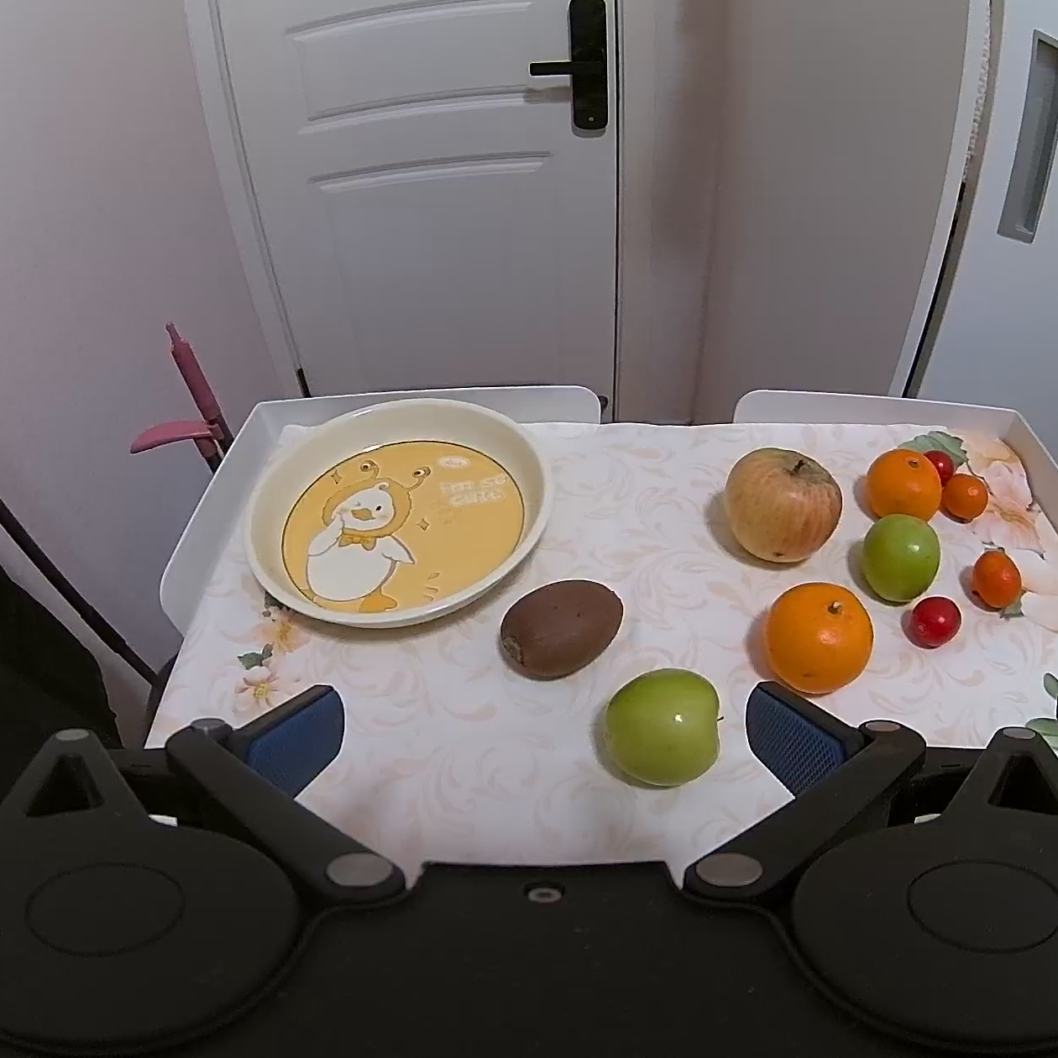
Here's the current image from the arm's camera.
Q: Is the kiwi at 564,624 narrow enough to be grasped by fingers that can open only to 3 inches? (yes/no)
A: yes
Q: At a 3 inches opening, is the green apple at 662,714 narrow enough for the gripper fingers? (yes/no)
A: yes
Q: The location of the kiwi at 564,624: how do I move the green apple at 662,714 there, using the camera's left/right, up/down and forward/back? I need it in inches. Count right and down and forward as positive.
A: -1.7, -1.4, 2.1
